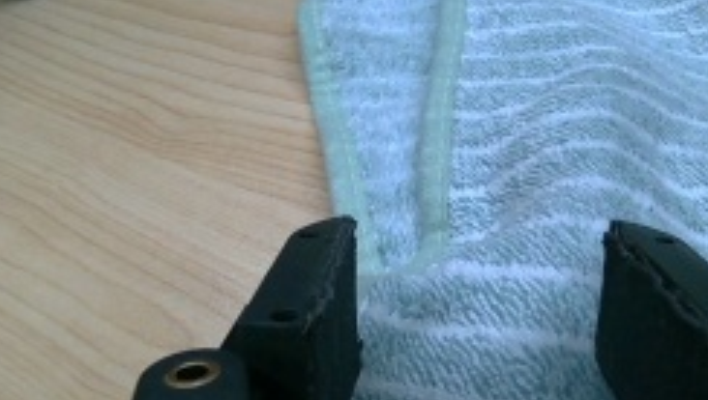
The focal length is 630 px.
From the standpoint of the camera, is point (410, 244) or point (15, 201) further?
point (15, 201)

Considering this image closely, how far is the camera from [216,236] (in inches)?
6.67

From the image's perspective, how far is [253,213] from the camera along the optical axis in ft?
0.573

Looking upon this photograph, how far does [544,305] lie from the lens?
10.9 centimetres

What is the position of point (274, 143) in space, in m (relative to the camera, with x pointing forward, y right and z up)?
(0.195, -0.023, 0.017)

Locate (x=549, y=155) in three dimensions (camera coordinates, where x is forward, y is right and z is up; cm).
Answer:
(13.8, 4.4, 1.0)

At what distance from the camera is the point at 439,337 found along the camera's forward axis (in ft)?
0.366

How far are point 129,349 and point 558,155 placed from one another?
106 mm

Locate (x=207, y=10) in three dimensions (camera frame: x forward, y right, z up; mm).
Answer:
(258, -55, 73)

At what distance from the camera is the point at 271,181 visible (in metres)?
0.183

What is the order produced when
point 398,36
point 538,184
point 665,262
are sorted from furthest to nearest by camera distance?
point 398,36, point 538,184, point 665,262

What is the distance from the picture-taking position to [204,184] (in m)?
0.185

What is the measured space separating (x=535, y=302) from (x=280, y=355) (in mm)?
57

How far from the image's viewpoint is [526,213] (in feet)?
0.420

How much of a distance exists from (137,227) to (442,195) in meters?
0.081

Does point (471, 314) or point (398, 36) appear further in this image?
point (398, 36)

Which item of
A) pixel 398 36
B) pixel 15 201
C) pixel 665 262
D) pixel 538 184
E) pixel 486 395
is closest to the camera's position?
pixel 665 262

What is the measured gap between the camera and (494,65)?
0.587 ft

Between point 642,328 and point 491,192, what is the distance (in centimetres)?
7.4

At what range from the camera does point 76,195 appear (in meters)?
0.186

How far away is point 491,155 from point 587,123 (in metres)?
0.025

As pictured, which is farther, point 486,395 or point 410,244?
point 410,244

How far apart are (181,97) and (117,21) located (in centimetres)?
6.1
